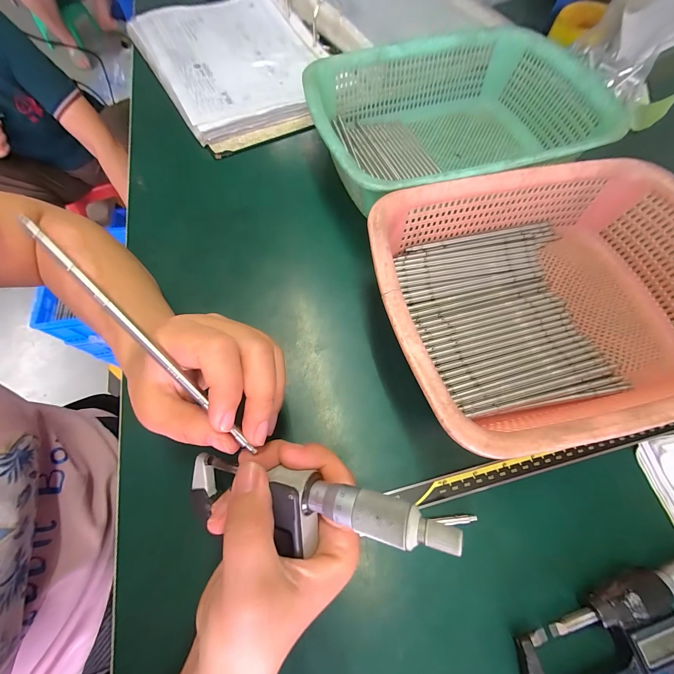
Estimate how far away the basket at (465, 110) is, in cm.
33.3
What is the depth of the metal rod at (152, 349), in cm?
14.5
